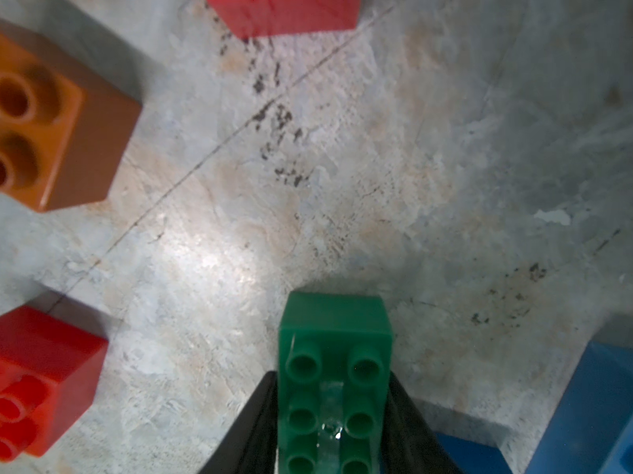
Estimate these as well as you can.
Can you tell how far point (177, 187) is from the camera? No need to be exact. Use a full sentence.
The distance between the camera and point (177, 187) comes out to 0.08 m.

Compute the depth of point (203, 147) in camera coordinates. No need to be exact. Use a full sentence.
From the viewpoint of this photo, point (203, 147) is 0.08 m away.

Tell me the distance from the camera to point (630, 389). No need to be exact. Use a full sentence.
The range from the camera to point (630, 389) is 0.08 m.

For this image, determine the depth of point (431, 143). No need to be exact. Use a full sentence.
From the viewpoint of this photo, point (431, 143) is 0.08 m away.

Please tell me the depth of point (324, 237) as seen from the camera. No need to be exact. Use a full sentence.
Measured from the camera, point (324, 237) is 0.09 m away.

